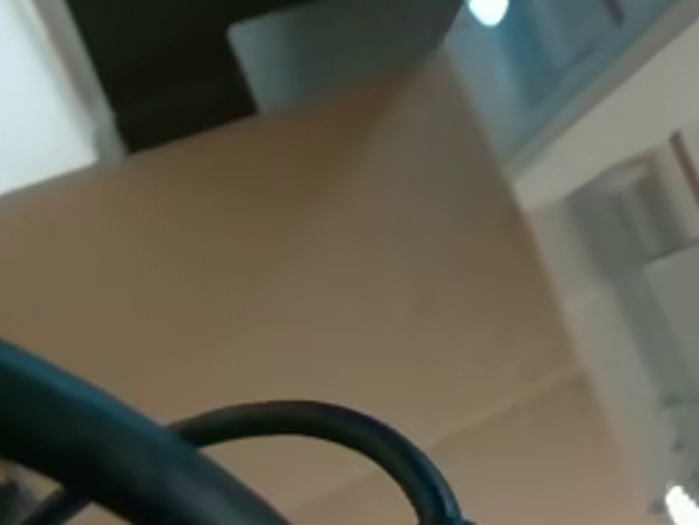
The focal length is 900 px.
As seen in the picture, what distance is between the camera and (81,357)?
0.955m

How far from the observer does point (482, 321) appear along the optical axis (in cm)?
100.9

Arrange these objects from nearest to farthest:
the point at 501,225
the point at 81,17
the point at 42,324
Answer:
the point at 81,17 → the point at 42,324 → the point at 501,225

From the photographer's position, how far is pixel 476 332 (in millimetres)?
1006

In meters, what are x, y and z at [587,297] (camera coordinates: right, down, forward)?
(0.968, 0.140, 3.565)

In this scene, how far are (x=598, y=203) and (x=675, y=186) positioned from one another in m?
0.372

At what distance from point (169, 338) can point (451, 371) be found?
30.5 cm

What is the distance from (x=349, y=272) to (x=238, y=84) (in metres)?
0.235

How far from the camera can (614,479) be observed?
1008 millimetres

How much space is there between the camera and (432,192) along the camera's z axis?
3.347ft

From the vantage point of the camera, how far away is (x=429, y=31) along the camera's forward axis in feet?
3.438

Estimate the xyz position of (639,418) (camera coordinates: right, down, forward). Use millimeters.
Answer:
(1193, 641, 3567)

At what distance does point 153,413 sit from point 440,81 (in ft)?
1.587

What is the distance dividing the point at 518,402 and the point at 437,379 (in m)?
0.097

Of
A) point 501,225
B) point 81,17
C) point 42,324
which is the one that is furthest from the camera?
point 501,225

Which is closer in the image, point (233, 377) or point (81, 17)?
point (81, 17)

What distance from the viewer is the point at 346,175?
1.009 metres

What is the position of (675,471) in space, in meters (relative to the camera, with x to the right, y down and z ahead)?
(1.343, 0.859, 3.554)

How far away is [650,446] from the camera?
3.557 meters

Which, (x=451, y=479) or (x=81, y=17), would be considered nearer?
(x=81, y=17)

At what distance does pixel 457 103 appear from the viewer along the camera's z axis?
40.79 inches

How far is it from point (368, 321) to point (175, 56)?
34.0cm
